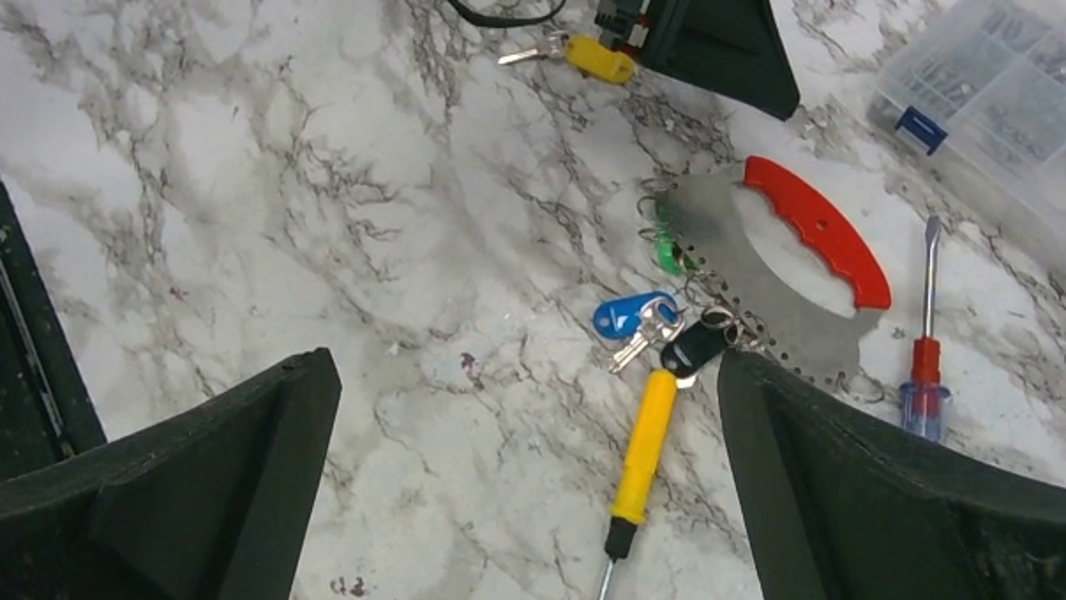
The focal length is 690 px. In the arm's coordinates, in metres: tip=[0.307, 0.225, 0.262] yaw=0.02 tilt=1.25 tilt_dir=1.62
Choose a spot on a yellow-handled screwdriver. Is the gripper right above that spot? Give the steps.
Yellow-handled screwdriver: pixel (648, 433)
Going straight down, the gripper lands at: (584, 482)
Error right in the picture ≈ 0.035 m
Error up in the picture ≈ 0.023 m
Picture right, in the arm's axes = (cos(yaw), sin(yaw)) = (cos(0.02), sin(0.02)) = (1.000, 0.020)
Picture up, in the arm's axes = (-sin(yaw), cos(yaw)) = (-0.020, 1.000)
Move = error right × picture right + error up × picture up = 0.035 × (1.000, 0.020) + 0.023 × (-0.020, 1.000) = (0.035, 0.024) m
Goal = tip + move = (0.307, 0.225) + (0.035, 0.024) = (0.342, 0.249) m
Length of the move = √(0.035² + 0.024²) = 0.042 m
Lined up (within 0.02 m)? 0.042 ≥ 0.02, so no
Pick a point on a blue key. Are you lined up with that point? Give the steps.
Blue key: pixel (618, 316)
Going straight down, the gripper lands at: (584, 482)
Error right in the picture ≈ 0.023 m
Error up in the picture ≈ 0.093 m
Picture right, in the arm's axes = (cos(yaw), sin(yaw)) = (cos(0.02), sin(0.02)) = (1.000, 0.020)
Picture up, in the arm's axes = (-sin(yaw), cos(yaw)) = (-0.020, 1.000)
Move = error right × picture right + error up × picture up = 0.023 × (1.000, 0.020) + 0.093 × (-0.020, 1.000) = (0.021, 0.093) m
Goal = tip + move = (0.307, 0.225) + (0.021, 0.093) = (0.328, 0.318) m
Length of the move = √(0.021² + 0.093²) = 0.095 m
Lined up (within 0.02 m)? 0.095 ≥ 0.02, so no
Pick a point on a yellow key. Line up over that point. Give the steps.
Yellow key: pixel (583, 48)
Going straight down, the gripper lands at: (584, 482)
Error right in the picture ≈ 0.009 m
Error up in the picture ≈ 0.277 m
Picture right, in the arm's axes = (cos(yaw), sin(yaw)) = (cos(0.02), sin(0.02)) = (1.000, 0.020)
Picture up, in the arm's axes = (-sin(yaw), cos(yaw)) = (-0.020, 1.000)
Move = error right × picture right + error up × picture up = 0.009 × (1.000, 0.020) + 0.277 × (-0.020, 1.000) = (0.003, 0.277) m
Goal = tip + move = (0.307, 0.225) + (0.003, 0.277) = (0.310, 0.502) m
Length of the move = √(0.003² + 0.277²) = 0.277 m
Already lined up (within 0.02 m)? 0.277 ≥ 0.02, so no
